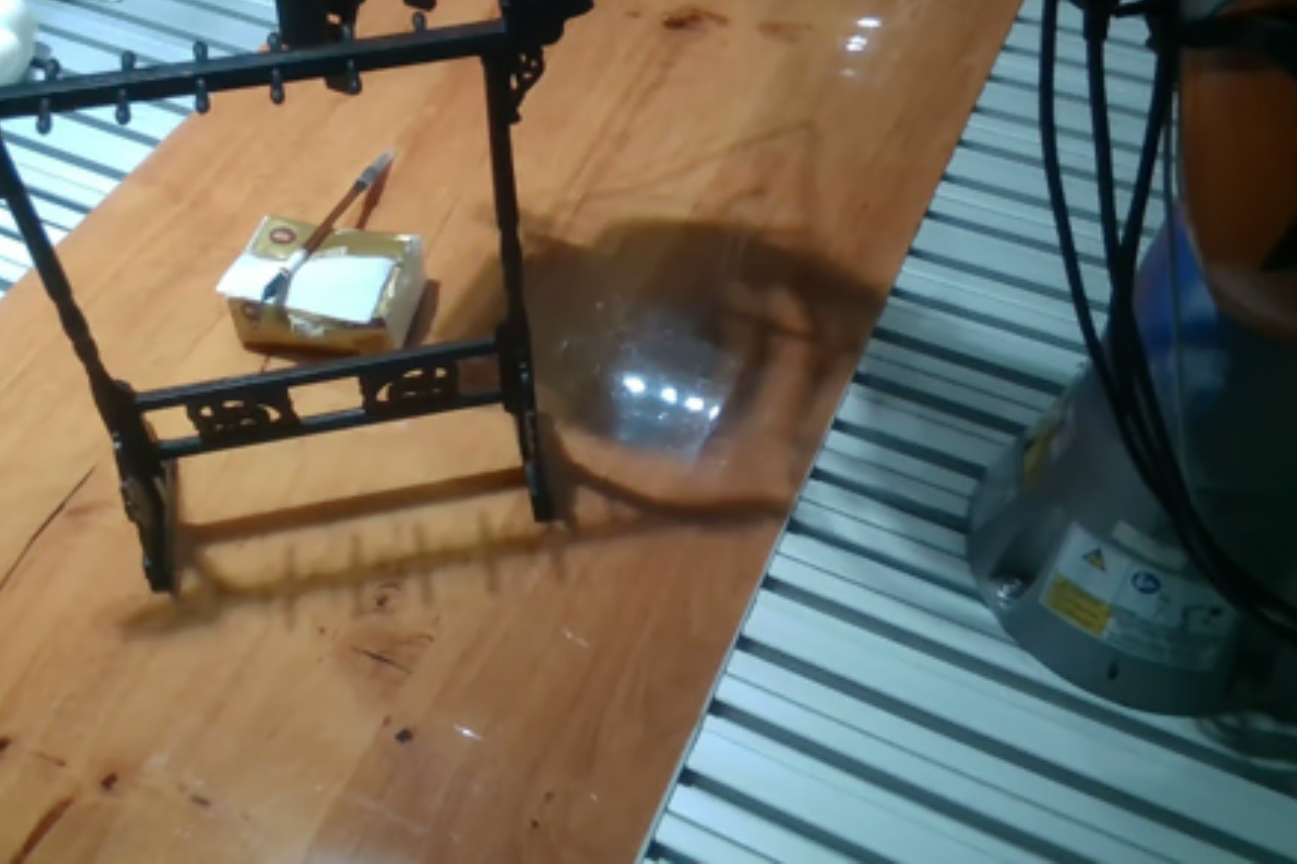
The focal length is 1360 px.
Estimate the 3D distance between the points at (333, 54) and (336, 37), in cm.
1.3
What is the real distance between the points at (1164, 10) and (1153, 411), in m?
0.23
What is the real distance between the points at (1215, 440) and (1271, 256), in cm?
17.9
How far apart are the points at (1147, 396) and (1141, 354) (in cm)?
2.1
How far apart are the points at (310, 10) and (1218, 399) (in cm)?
50.3
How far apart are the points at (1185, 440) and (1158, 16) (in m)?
0.23
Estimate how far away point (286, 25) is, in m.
0.75
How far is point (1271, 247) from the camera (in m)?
0.50
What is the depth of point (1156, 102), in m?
0.53
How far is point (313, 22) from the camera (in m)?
0.74
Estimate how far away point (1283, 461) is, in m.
0.65
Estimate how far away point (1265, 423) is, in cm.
64.8
